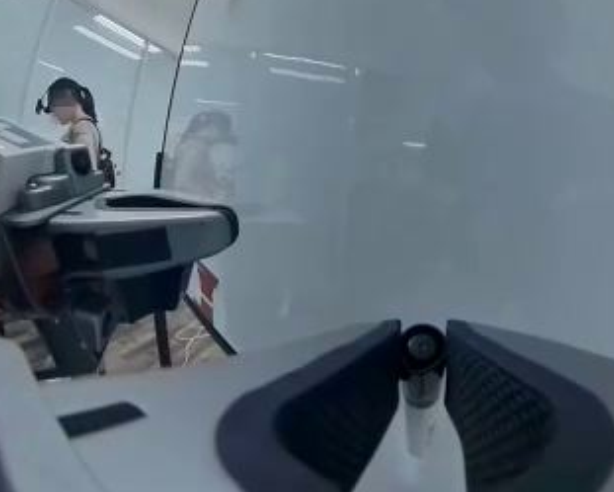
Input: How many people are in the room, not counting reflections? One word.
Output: One
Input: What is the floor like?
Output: Wood-look flooring
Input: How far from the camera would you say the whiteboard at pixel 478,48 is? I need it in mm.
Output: 137 millimetres
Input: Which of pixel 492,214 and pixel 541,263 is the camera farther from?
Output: pixel 492,214
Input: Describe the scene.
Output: A gripper with dark, textured pads holds a pen-like object with a white body and dark end in front of a large, glossy pale board. On the left is another grey and black robotic device, with a person in dark headgear behind it. Ceiling lights and a figure are reflected in the board.
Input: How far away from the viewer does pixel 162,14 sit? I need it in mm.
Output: 2543 millimetres
